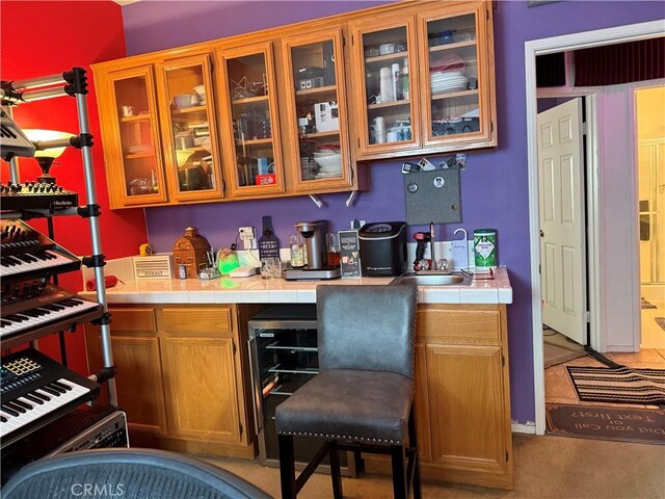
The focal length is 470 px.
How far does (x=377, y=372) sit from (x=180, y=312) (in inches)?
47.5

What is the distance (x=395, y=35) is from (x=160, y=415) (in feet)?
7.91

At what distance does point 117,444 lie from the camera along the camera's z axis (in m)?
1.94

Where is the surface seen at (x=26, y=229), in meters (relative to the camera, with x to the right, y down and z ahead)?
(-1.24, -0.08, 1.91)

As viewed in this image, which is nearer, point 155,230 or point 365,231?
point 365,231

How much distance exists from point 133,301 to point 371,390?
5.01 ft

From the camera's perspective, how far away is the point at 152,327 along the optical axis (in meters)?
2.57

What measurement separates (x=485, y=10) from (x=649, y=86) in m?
2.03

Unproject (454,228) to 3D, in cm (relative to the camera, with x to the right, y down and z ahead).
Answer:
(71, -12, 272)

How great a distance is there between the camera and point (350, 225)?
2869mm

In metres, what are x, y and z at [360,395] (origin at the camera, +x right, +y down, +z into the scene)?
(0.10, 0.52, 1.66)

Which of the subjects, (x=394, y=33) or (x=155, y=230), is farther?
(x=155, y=230)

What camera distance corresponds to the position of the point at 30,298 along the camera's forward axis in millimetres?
1819

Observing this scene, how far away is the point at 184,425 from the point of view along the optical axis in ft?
8.49

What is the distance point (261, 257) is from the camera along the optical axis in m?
2.99

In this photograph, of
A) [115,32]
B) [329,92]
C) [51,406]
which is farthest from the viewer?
[115,32]

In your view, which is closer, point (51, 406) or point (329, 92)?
point (51, 406)

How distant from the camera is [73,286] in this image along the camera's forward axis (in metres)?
2.80

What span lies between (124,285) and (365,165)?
1.64 m

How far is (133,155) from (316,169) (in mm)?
1232

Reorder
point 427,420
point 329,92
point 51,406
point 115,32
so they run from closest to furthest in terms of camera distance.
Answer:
point 51,406 → point 427,420 → point 329,92 → point 115,32

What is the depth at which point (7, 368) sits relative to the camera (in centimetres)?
170

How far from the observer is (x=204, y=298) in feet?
8.03
